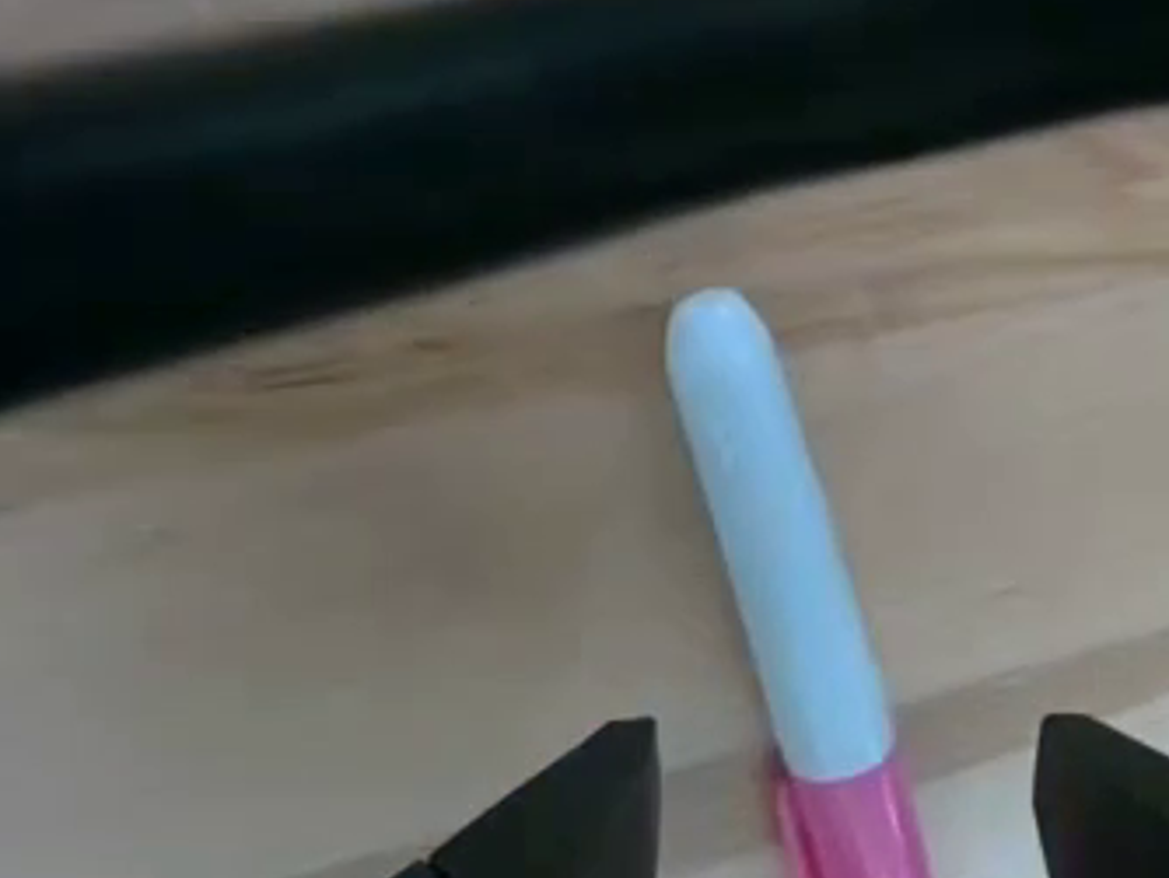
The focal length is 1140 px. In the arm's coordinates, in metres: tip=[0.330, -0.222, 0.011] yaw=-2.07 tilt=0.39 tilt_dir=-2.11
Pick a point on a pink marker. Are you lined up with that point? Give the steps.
Pink marker: pixel (803, 638)
Spot straight below the gripper: (811, 721)
Error right in the picture ≈ -0.002 m
Error up in the picture ≈ 0.009 m
Picture right, in the arm's axes = (cos(yaw), sin(yaw)) = (cos(-2.07), sin(-2.07)) = (-0.479, -0.878)
Picture up, in the arm's axes = (-sin(yaw), cos(yaw)) = (0.878, -0.479)
Move = error right · picture right + error up · picture up = -0.002 · (-0.479, -0.878) + 0.009 · (0.878, -0.479) = (0.009, -0.003) m
Goal = tip + move = (0.330, -0.222) + (0.009, -0.003) = (0.339, -0.225) m
Length of the move = √(0.009² + (-0.003)²) = 0.009 m
Lined up (within 0.02 m)? 0.009 < 0.02, so yes
